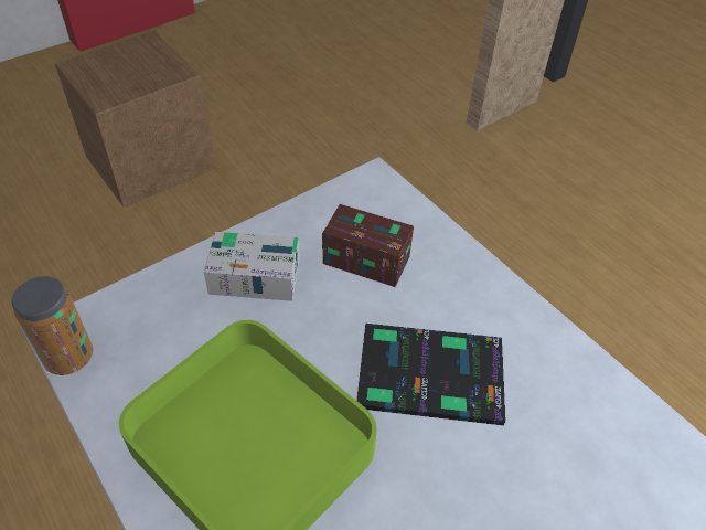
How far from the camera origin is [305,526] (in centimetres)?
84.8

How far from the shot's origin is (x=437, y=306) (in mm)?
1105

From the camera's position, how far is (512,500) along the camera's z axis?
0.90m

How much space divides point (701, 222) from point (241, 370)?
2.03 metres

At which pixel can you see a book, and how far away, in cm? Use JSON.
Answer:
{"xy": [432, 374], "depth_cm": 100.5}

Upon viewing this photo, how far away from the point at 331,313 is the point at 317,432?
8.25 inches

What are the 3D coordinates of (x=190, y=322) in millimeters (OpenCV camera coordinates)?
(-255, 91, 1068)

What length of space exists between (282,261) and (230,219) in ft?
4.51

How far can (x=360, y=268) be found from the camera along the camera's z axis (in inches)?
44.38

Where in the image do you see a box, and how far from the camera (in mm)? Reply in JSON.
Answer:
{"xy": [366, 244], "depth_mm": 1084}

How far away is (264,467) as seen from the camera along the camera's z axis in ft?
2.99

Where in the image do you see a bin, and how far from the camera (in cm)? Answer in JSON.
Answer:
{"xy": [249, 434], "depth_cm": 94.3}

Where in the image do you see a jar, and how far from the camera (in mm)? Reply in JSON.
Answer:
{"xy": [52, 325], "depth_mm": 909}

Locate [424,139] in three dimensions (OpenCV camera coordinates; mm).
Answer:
(280, -494, 2728)

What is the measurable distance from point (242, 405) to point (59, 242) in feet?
5.28

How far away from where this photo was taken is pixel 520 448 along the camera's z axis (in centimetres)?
94.7

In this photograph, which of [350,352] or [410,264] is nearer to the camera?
[350,352]

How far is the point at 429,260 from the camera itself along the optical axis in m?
1.17

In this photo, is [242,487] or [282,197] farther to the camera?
[282,197]

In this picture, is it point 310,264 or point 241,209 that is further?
point 241,209

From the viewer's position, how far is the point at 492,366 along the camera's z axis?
3.341 ft
